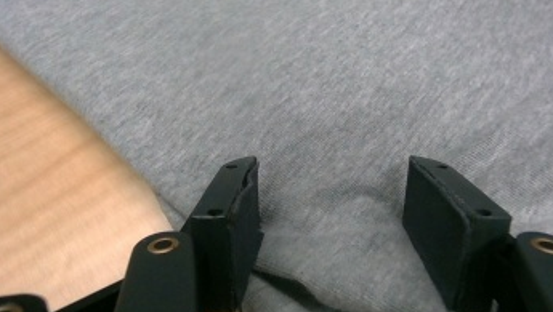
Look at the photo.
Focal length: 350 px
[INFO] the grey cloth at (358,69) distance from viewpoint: 12.0 centimetres.
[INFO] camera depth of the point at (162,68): 12.9 centimetres.
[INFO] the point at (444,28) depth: 12.8 centimetres.
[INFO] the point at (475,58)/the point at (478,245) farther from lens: The point at (475,58).
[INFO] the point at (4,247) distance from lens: 11.4 centimetres.
